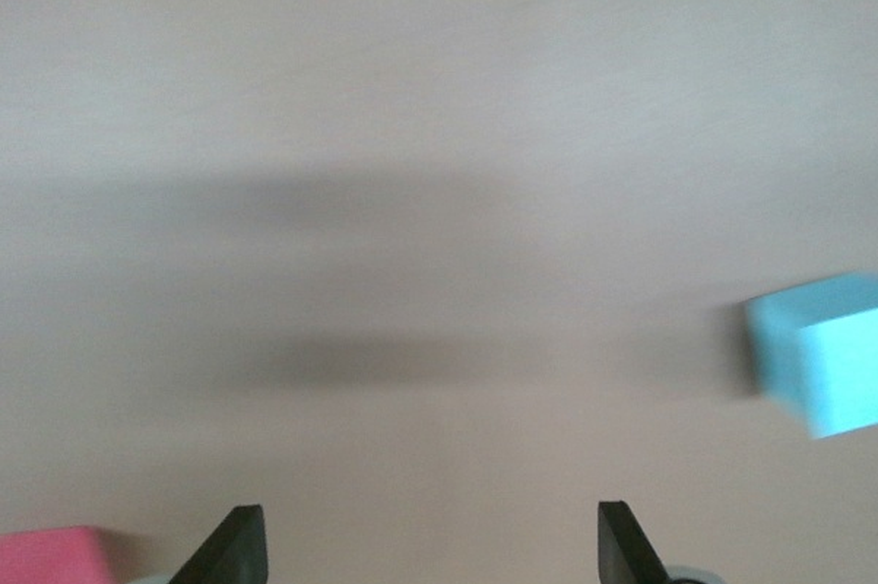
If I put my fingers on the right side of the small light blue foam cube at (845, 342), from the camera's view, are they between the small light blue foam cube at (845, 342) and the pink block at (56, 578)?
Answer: no
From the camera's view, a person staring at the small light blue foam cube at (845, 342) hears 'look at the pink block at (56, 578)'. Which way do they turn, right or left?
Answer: left
